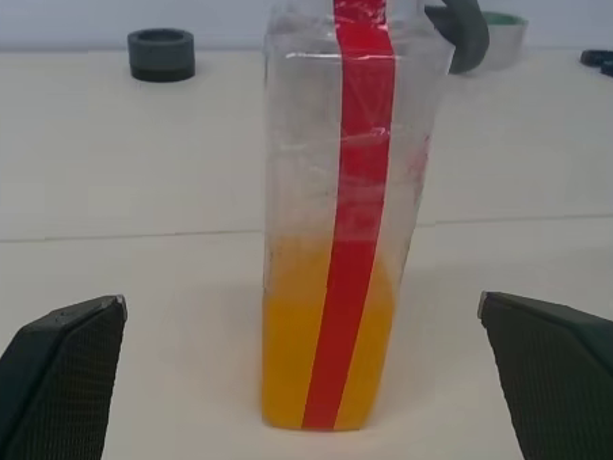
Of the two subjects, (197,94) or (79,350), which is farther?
(197,94)

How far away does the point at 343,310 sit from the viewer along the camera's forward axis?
0.163 metres

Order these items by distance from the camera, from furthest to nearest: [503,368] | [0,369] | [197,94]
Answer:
1. [197,94]
2. [503,368]
3. [0,369]

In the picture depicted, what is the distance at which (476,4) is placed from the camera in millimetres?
516

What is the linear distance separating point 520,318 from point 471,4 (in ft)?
1.592

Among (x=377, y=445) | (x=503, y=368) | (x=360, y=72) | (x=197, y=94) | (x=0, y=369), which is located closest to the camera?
(x=0, y=369)

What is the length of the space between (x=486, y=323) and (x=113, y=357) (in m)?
0.070

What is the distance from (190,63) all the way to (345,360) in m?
0.395

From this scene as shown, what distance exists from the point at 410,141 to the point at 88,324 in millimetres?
94

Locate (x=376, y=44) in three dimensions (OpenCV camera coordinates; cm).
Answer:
(1.6, -4.4, 13.1)

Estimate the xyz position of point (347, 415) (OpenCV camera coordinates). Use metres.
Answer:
(0.014, 0.065, 0.184)

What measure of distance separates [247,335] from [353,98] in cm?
12.3

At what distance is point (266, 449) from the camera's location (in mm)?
178

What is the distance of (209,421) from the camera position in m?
0.185

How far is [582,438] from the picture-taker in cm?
7.4

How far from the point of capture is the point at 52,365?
6.7 centimetres

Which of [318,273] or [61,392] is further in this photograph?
[318,273]

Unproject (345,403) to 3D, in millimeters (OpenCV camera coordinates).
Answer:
(13, 60, 182)

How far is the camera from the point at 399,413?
0.646 ft

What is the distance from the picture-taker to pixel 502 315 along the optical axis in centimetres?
9.8

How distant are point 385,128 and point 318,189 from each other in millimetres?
23

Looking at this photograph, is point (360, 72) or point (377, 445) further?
point (377, 445)

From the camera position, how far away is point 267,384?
0.181 metres
